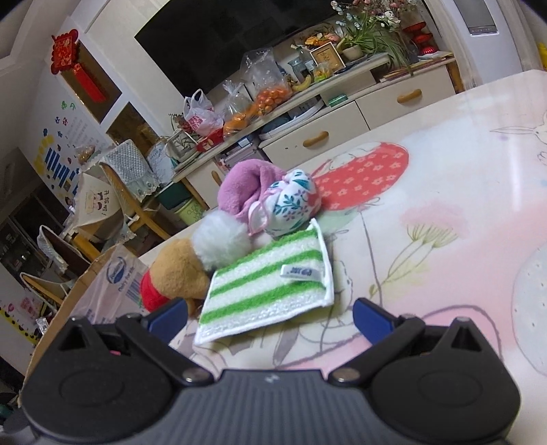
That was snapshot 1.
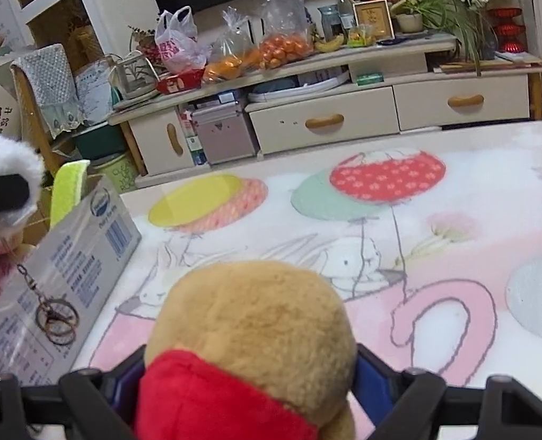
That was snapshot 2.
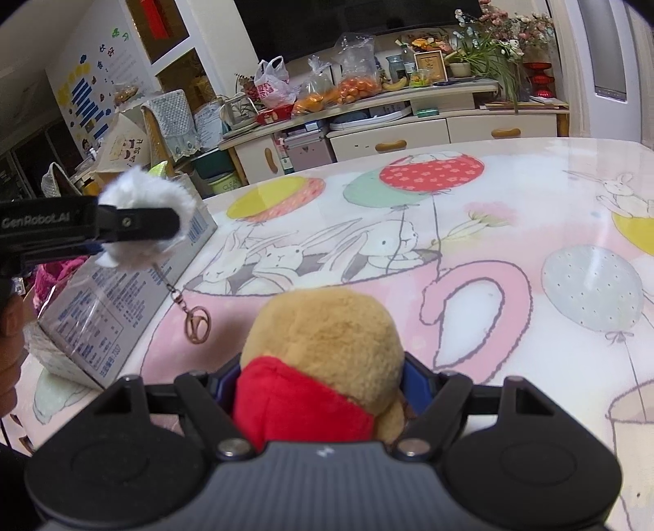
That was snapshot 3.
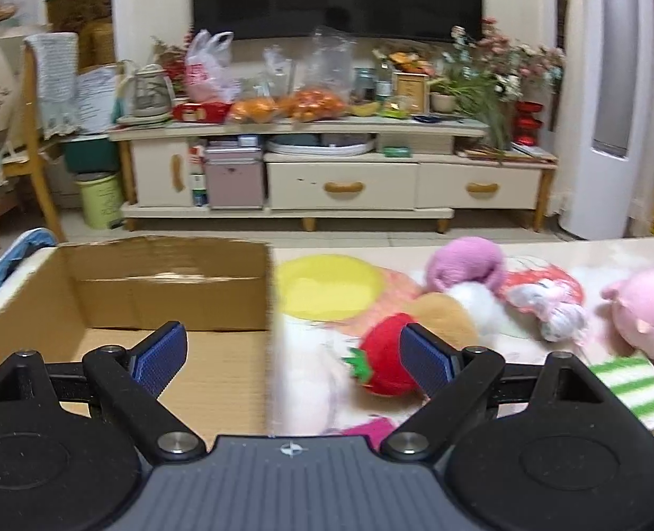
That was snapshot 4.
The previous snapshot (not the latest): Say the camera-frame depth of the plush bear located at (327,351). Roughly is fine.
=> 9 cm
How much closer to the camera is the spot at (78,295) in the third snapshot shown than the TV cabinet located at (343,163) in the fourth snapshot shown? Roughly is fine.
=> 90 cm
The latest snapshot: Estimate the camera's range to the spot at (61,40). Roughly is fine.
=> 93 cm
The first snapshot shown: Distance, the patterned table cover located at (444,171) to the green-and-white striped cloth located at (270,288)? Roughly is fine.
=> 18 cm
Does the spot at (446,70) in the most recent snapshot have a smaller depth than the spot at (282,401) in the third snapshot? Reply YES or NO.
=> NO
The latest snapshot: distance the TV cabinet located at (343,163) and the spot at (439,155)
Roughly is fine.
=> 30 cm
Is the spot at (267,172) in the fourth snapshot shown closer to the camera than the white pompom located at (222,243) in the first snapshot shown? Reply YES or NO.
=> NO
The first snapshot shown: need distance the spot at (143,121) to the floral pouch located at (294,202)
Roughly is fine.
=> 170 cm
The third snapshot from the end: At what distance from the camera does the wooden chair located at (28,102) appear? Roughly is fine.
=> 133 cm
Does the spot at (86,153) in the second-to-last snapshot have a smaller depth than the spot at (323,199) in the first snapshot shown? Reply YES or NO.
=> NO
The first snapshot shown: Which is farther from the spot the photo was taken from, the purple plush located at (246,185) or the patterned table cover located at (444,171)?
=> the purple plush
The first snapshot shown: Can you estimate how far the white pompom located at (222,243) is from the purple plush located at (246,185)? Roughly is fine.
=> 8 cm
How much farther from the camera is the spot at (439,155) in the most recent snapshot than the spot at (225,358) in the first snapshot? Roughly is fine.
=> 94 cm
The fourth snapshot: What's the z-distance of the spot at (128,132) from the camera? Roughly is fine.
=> 110 cm
